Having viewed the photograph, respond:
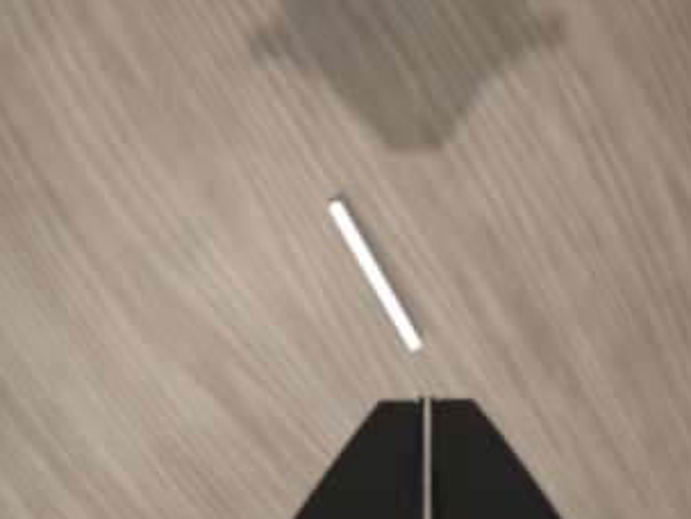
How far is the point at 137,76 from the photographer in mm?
225

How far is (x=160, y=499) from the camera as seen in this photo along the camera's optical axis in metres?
0.274

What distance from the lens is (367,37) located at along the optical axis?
21.7 cm

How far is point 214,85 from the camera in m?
0.224

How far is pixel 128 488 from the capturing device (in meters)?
0.274

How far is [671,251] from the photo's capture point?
22.9cm

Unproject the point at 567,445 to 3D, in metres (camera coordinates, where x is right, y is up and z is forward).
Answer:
(0.094, -0.079, 0.254)

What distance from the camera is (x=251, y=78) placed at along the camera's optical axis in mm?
223

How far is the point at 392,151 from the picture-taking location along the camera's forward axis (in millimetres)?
227

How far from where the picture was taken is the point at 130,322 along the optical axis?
0.824 feet

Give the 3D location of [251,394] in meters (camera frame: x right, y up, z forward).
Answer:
(-0.039, -0.055, 0.256)
